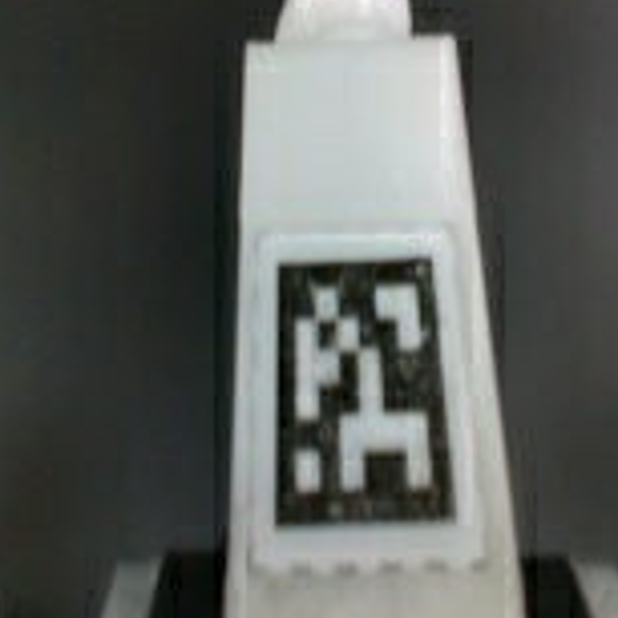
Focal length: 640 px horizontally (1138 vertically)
<question>Is the spot at pixel (50, 115) less than 400 mm from the camera?</question>
<answer>Yes</answer>
<question>Please report the distance between the lens and the spot at pixel (603, 248).</question>
<answer>156 mm</answer>
<question>For this image, determine the depth of the spot at pixel (159, 203).</question>
<answer>161 mm</answer>
<question>i need the depth for the spot at pixel (535, 369)</question>
<answer>155 mm</answer>
<question>Quick one: depth of the spot at pixel (50, 502)?</question>
<answer>158 mm</answer>
<question>does the spot at pixel (2, 22) exceed 110 mm in distance from the camera</question>
<answer>Yes</answer>
<question>Tell me the distance between the spot at pixel (603, 248) and the spot at pixel (50, 502).</question>
<answer>140 mm</answer>
<question>what depth is the spot at pixel (212, 46) at</question>
<answer>162 mm</answer>
